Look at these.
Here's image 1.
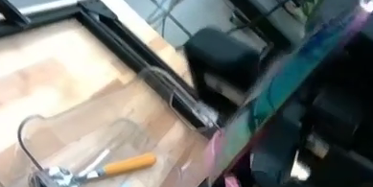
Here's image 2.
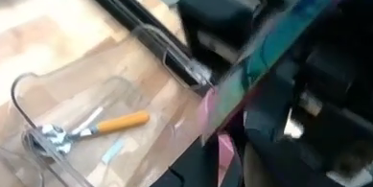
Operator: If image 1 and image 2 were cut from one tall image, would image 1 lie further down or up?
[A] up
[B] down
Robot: A
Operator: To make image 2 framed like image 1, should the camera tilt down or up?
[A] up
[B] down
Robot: A
